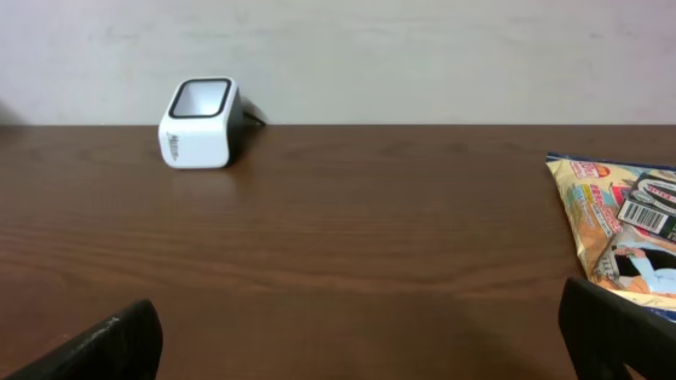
Check which of the spot at x=549, y=186 and the spot at x=167, y=72 is farther from the camera.
spot at x=167, y=72
So how far away from us is the spot at x=351, y=99 in this picture in centimetres? Just the number.
59.3
Along the viewing direction, how far away is the spot at x=208, y=349 in centimetres? Just the number.
28.6
Does the spot at x=516, y=291 appear deeper in the image than the spot at x=328, y=246?
Nope.
How far away does the spot at x=12, y=288 sit from the point where this was shot in centimetres? Just the number.
34.9
